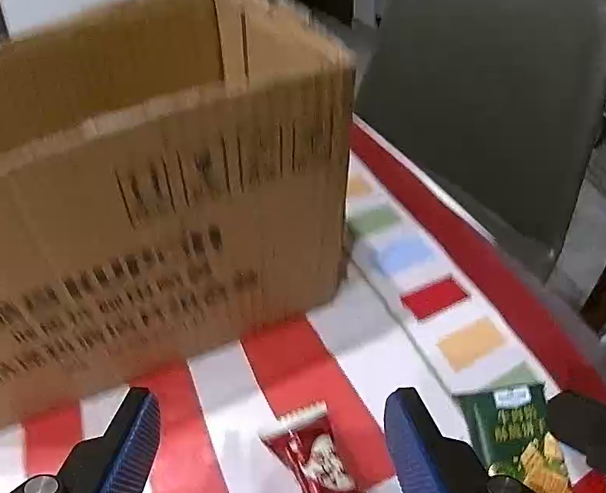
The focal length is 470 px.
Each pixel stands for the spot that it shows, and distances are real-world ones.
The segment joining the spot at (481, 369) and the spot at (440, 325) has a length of 3.5 cm.
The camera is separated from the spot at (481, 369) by 23.8 cm.
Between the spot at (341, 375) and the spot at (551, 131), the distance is 49.8 cm.
